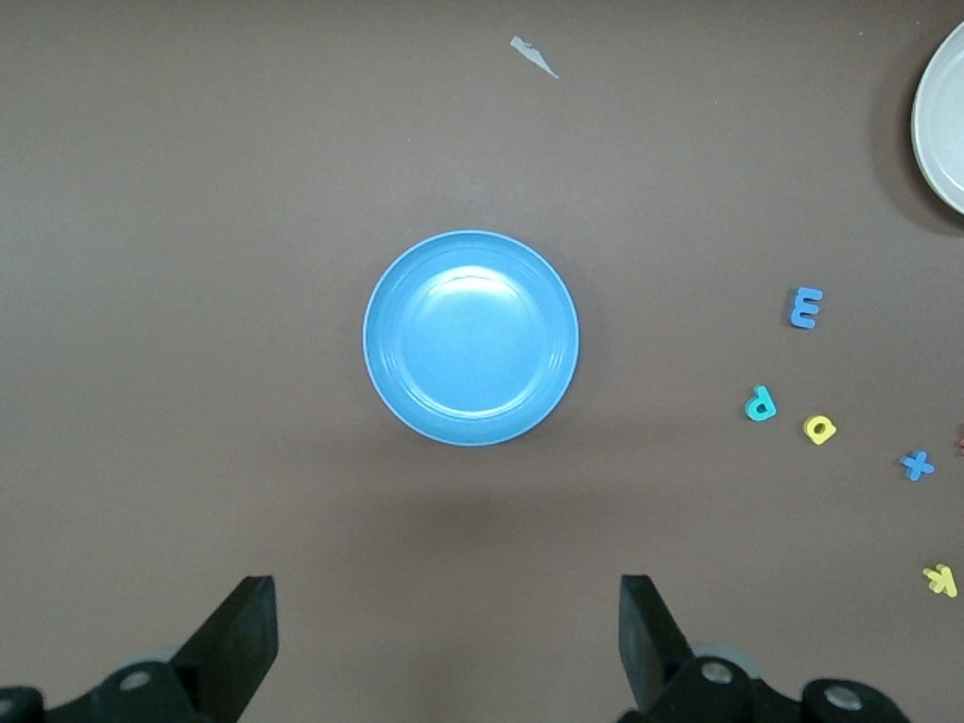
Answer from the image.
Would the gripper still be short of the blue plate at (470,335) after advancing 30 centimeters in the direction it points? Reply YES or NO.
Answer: YES
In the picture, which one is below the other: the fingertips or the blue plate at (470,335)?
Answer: the fingertips
